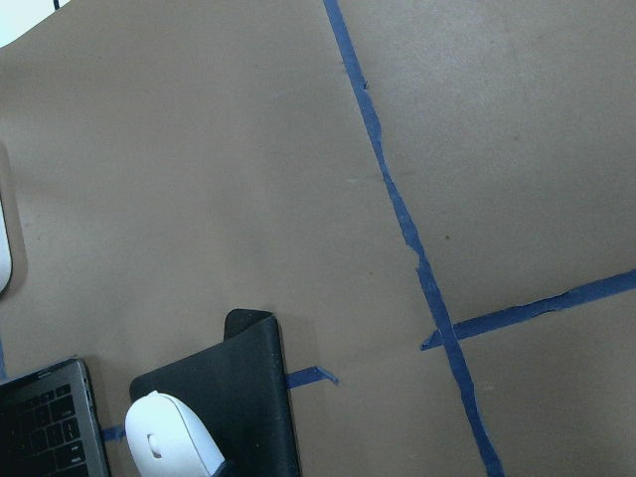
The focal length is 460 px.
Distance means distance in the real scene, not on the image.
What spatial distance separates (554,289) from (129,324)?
12.46 inches

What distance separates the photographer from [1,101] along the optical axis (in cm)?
46.8

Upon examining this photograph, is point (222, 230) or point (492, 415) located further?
point (222, 230)

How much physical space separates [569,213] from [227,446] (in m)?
0.274

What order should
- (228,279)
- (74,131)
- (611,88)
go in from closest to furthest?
(611,88)
(228,279)
(74,131)

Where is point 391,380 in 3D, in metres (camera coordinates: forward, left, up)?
(0.298, -0.047, -0.093)

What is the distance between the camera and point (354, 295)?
1.027 ft

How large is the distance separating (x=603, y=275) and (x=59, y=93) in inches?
18.70

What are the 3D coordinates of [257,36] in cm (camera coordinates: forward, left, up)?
(36.4, 4.9, 15.9)

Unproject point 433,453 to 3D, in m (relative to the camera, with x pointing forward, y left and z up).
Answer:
(0.284, -0.071, -0.134)

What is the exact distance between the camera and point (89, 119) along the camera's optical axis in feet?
1.378

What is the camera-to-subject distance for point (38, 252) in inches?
16.78

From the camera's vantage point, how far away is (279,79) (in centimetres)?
35.2

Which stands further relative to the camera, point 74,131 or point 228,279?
point 74,131

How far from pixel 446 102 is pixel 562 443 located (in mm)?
218

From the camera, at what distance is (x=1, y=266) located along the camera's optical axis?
1.401 feet

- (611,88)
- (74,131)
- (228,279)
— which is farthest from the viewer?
(74,131)

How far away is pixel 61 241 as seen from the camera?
41.7 cm

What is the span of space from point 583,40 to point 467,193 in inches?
4.50

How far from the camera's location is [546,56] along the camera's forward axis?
0.285 metres

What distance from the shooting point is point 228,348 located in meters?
0.336

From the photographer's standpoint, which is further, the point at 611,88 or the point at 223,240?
the point at 223,240

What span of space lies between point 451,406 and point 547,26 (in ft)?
0.803
